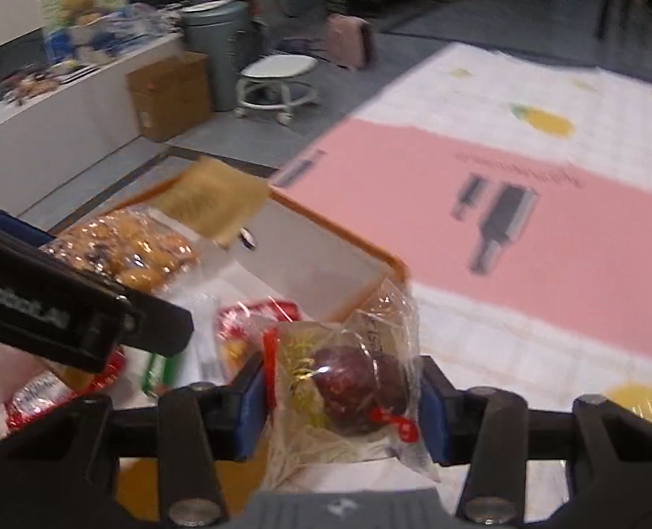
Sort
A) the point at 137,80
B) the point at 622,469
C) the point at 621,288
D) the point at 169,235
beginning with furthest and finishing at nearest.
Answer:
the point at 137,80 → the point at 621,288 → the point at 169,235 → the point at 622,469

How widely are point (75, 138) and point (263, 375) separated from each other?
5.168ft

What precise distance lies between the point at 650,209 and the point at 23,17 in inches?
69.28

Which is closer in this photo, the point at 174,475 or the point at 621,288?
the point at 174,475

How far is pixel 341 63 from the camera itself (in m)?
2.018

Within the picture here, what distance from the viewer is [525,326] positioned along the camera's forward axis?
1.247 feet

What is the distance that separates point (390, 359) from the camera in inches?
4.65

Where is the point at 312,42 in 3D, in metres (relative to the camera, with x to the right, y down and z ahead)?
(-0.075, -1.102, 2.329)

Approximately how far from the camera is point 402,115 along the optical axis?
69.9cm

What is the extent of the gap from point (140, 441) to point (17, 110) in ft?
4.954

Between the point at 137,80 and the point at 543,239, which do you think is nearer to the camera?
the point at 543,239

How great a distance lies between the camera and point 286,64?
1597 millimetres

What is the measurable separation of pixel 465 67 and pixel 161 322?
33.49 inches

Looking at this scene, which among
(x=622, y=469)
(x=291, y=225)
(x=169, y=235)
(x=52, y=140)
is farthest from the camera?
(x=52, y=140)

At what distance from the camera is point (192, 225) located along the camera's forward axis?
0.180 m

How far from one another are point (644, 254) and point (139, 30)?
1.746 meters

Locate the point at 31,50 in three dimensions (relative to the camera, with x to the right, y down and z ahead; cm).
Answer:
(-100.8, -71.6, 138.9)

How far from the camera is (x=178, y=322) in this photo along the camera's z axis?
168mm

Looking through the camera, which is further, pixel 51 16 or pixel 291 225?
pixel 51 16

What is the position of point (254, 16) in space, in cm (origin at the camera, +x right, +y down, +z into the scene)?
(-29.8, -101.2, 187.1)

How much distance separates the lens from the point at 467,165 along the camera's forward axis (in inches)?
22.74

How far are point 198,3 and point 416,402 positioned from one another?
2014 millimetres

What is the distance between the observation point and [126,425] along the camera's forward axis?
0.085 m
